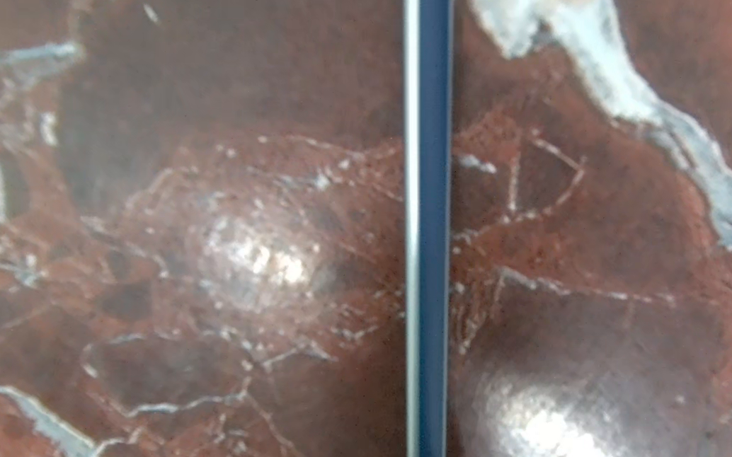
Input: Find out if the point at x=393, y=396 is farther than 5 inches from the camera
Output: Nope.
Input: Estimate the distance between the camera and the point at x=154, y=197. Measure in inches.
Output: 3.4 inches.
Input: Report the depth value at the point at x=257, y=128. Measure in inches.
Output: 3.1 inches.
Input: how about the point at x=515, y=383, is it farther than 1 inch from the camera
Output: Yep.
